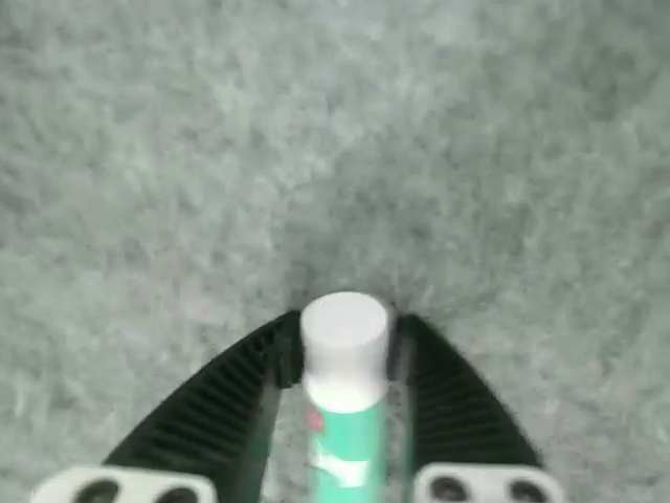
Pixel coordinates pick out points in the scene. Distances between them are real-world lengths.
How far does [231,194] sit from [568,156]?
0.235ft

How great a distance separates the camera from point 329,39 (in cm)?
8.8

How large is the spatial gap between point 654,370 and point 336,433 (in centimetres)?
8.6

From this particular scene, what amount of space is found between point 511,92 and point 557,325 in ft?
0.199

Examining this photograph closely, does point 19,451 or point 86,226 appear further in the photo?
point 19,451

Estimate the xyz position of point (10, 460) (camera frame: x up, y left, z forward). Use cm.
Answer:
(-6.8, 11.0, 15.4)

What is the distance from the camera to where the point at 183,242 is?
112 millimetres

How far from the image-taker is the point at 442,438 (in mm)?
87

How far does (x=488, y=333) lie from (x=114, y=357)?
0.101 meters

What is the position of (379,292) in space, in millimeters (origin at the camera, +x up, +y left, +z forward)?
(-10, -8, 116)

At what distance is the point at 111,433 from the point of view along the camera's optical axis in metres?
0.146

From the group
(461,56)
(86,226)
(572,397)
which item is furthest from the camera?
(572,397)

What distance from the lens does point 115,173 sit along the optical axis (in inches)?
4.07

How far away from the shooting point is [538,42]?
0.087 m

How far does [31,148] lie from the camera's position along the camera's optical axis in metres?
0.101

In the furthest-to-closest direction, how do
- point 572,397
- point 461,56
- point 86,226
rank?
1. point 572,397
2. point 86,226
3. point 461,56

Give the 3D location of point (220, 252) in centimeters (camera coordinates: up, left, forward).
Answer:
(0.0, 3.0, 11.3)

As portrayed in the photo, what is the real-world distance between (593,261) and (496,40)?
0.182 feet

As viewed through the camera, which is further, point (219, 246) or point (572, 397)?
point (572, 397)

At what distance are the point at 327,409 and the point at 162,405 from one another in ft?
0.136

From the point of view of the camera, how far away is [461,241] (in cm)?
10.9

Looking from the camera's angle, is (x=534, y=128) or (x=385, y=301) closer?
(x=534, y=128)

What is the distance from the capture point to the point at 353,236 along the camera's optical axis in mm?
109
